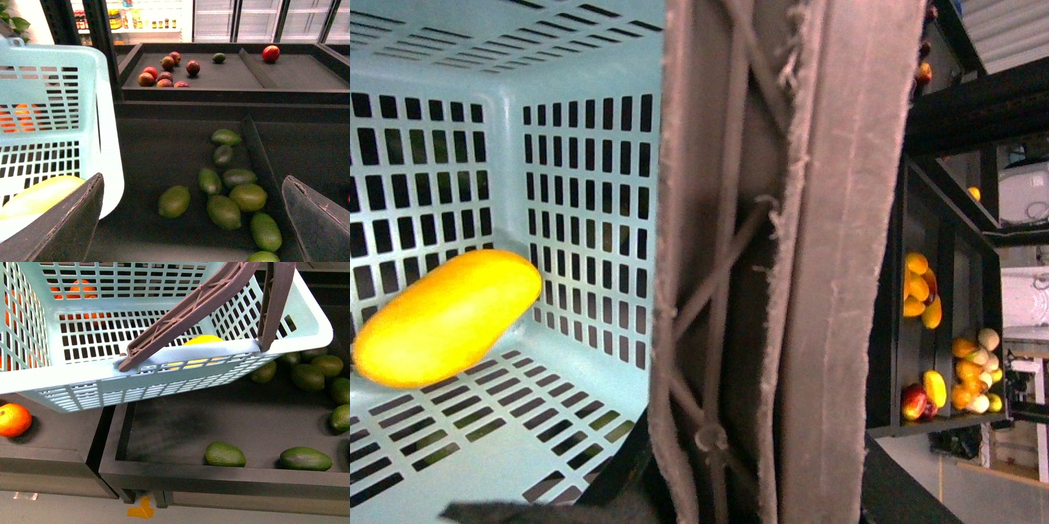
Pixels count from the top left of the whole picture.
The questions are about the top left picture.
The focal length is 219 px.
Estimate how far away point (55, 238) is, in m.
0.066
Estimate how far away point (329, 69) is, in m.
1.204
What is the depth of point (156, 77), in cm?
111.1
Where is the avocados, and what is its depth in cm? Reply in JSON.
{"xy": [223, 211], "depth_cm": 47.5}
